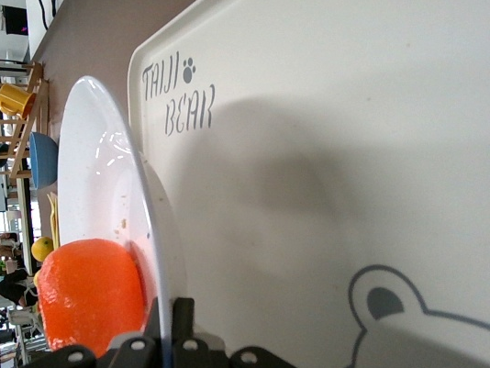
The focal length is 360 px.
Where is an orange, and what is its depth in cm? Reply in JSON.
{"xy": [89, 284], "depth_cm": 19.3}
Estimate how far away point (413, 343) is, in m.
0.137
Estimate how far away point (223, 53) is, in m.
0.233
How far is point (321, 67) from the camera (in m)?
0.166
